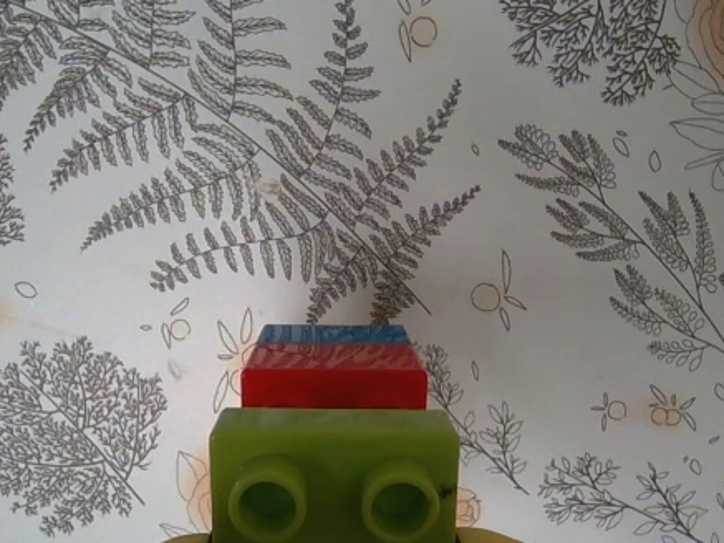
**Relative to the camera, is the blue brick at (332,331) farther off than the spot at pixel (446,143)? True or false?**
False.

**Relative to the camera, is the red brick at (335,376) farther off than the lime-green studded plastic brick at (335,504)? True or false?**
True.

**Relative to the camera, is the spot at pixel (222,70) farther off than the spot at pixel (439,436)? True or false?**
True.

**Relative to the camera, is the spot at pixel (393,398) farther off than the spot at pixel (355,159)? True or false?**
False.

